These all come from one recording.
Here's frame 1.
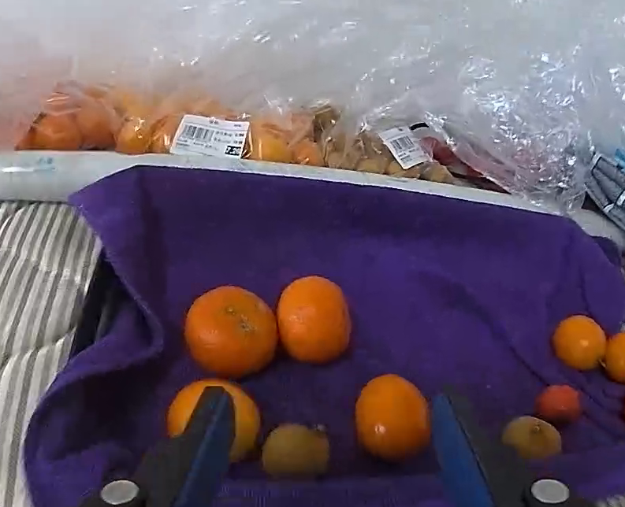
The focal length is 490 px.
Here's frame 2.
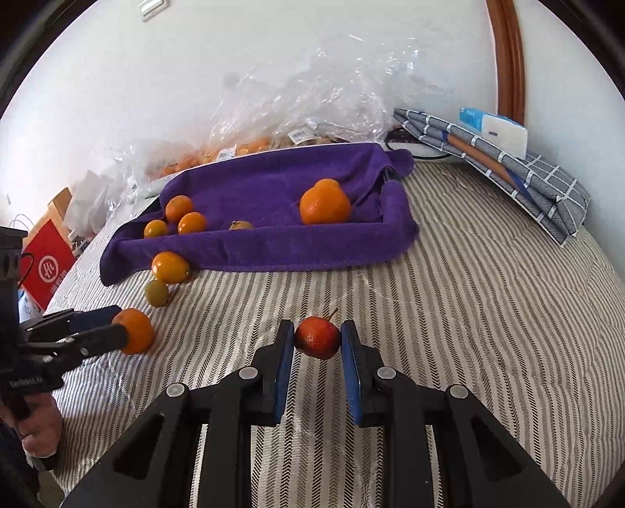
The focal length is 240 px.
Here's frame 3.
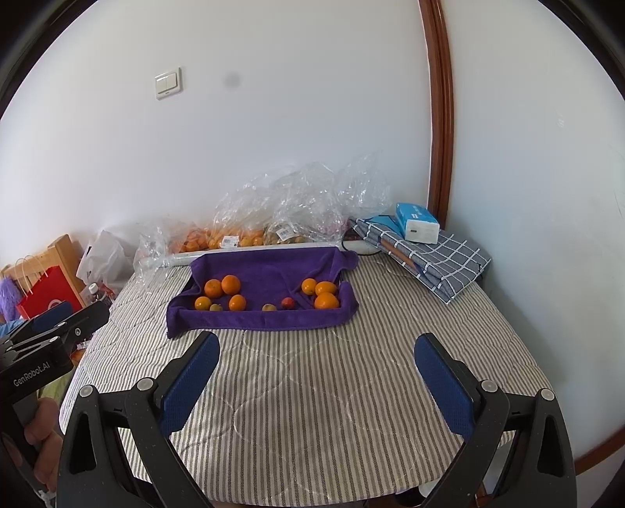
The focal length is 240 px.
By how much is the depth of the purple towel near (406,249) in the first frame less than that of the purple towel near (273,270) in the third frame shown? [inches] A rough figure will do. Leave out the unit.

9

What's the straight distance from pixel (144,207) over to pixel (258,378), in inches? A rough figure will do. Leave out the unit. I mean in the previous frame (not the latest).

19

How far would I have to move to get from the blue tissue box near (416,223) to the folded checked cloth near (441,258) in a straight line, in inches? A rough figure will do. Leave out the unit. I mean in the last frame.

4

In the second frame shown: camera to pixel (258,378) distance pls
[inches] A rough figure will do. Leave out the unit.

3

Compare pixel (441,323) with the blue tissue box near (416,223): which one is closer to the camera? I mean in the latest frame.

pixel (441,323)

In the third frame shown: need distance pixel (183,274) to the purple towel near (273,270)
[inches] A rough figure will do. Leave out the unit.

10

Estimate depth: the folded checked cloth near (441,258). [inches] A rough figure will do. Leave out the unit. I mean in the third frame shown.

20

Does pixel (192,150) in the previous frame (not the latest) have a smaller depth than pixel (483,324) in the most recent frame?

no

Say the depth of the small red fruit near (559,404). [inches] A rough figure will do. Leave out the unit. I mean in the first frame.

8

